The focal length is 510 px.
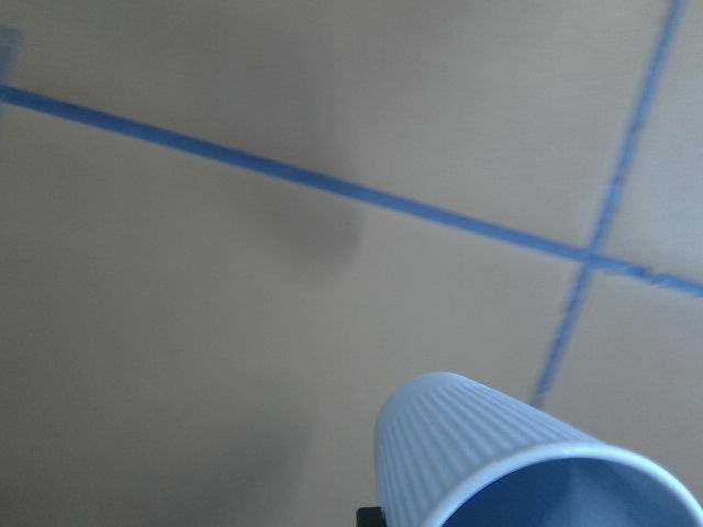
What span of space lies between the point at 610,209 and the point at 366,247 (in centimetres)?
16.3

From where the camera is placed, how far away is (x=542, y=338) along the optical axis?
338mm

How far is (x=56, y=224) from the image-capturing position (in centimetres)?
29.0

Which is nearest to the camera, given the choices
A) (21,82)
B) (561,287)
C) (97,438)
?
(21,82)

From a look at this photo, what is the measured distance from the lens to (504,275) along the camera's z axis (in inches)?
12.98

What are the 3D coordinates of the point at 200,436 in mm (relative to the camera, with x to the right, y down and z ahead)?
(-93, 105, 315)

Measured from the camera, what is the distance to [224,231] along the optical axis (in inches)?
11.93

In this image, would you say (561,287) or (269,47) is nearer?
(269,47)

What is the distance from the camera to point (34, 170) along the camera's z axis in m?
0.28

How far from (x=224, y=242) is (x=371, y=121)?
114mm

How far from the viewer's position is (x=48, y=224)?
0.29 m

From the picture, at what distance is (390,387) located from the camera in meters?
0.33

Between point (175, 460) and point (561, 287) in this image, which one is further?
point (561, 287)

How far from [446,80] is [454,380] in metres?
0.18

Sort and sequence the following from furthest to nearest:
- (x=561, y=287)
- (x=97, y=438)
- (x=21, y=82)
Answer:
(x=561, y=287), (x=97, y=438), (x=21, y=82)

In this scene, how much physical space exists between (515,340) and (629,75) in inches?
7.29

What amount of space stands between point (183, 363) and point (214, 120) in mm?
146

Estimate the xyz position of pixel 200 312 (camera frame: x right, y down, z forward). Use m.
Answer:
(-0.091, 0.028, 0.306)

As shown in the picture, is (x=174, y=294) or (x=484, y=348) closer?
(x=174, y=294)

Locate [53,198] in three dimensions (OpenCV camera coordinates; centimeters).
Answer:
(-16.9, -3.9, 28.8)

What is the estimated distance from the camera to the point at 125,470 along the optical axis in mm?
311

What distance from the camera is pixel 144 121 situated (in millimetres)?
290

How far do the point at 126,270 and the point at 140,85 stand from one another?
0.348 feet
